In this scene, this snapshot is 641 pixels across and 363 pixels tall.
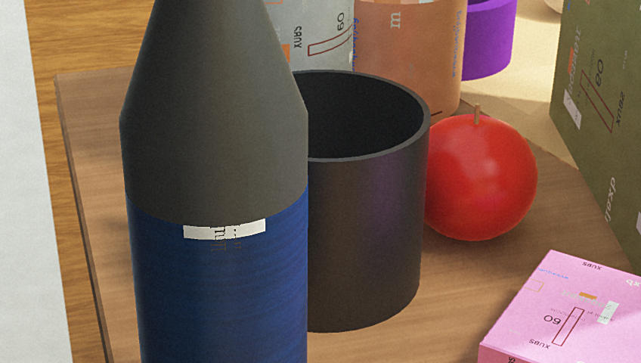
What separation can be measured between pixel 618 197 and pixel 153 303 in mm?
272

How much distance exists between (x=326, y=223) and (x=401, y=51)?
0.192m

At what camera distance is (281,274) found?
341 millimetres

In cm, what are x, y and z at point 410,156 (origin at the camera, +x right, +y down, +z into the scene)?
(3.7, -1.1, 43.8)

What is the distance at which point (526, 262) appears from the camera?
0.512m

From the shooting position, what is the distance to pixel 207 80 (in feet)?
1.005

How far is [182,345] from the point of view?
34.7 cm

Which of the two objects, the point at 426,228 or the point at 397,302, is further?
the point at 426,228

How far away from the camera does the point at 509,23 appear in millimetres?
697

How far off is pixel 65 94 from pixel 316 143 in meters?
0.228

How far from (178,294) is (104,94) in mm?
363

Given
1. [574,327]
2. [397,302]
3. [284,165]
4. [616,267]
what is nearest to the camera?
[284,165]

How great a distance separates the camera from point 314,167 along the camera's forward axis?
1.384 feet

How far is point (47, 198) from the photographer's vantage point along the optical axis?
224.1 cm

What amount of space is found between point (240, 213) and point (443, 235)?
229mm

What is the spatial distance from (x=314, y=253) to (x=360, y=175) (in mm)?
41

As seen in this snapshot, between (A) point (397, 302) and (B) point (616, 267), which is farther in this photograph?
(B) point (616, 267)

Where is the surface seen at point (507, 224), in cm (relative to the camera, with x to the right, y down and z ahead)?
(9.0, 2.0, 50.7)

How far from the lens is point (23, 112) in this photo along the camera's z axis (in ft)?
8.535

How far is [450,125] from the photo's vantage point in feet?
1.676

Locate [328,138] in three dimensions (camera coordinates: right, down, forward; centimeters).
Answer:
(0.4, -2.1, 51.5)

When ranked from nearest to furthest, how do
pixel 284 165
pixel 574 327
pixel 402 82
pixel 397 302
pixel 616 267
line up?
pixel 284 165 < pixel 574 327 < pixel 397 302 < pixel 616 267 < pixel 402 82

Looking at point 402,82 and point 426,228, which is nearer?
point 426,228
